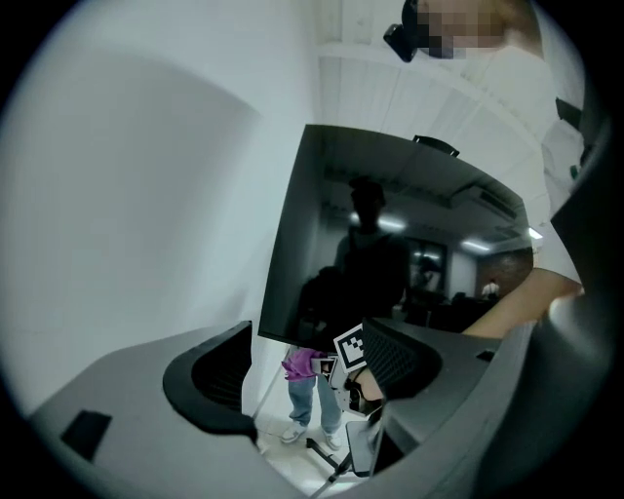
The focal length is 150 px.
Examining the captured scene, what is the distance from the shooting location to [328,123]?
1.499m

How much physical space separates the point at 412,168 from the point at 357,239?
334mm

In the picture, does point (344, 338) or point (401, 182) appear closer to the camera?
point (344, 338)

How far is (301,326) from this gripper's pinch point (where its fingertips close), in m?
0.288

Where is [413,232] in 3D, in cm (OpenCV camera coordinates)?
(29.5, -4.4, 37.3)

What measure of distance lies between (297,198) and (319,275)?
228 mm

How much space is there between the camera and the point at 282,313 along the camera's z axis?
364mm

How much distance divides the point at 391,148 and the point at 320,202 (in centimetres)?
33.5

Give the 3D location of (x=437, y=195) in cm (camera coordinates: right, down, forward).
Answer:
(41.8, -17.3, 38.6)

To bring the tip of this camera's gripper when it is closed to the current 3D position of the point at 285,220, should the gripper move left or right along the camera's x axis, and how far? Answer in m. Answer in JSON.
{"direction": "left", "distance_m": 0.081}

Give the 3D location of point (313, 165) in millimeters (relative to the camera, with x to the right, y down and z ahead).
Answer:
(8, -262, 432)

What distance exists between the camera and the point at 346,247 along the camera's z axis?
381 mm

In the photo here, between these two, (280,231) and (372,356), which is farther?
(280,231)

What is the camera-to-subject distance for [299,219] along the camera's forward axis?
0.406 m

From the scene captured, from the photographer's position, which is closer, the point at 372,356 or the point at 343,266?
the point at 372,356

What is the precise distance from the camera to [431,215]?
1.235 ft

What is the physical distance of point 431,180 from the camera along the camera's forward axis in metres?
0.396

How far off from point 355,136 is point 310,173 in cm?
22.7

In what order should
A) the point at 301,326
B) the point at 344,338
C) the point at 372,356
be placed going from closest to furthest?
the point at 372,356 < the point at 344,338 < the point at 301,326

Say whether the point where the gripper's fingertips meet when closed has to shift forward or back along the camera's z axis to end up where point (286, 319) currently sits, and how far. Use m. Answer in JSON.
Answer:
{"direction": "forward", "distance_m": 0.250}

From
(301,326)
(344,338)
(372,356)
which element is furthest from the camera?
(301,326)

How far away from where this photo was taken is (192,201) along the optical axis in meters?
0.262

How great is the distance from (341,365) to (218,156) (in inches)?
21.12

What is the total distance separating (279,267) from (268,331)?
0.179 metres

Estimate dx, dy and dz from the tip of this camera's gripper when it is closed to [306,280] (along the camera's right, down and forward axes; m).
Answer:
(-0.019, 0.031, 0.265)

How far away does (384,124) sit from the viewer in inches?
52.28

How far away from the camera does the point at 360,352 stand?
214 millimetres
